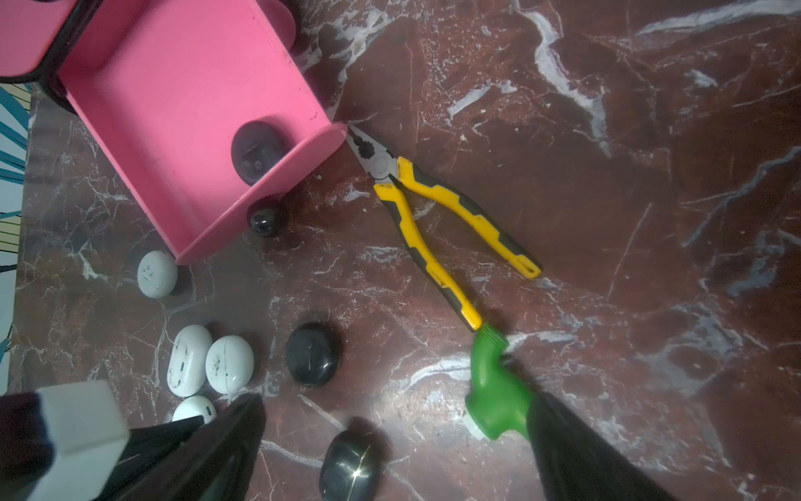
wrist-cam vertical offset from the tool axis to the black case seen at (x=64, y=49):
0.116 m up
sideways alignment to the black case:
0.239 m left
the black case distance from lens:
0.202 m
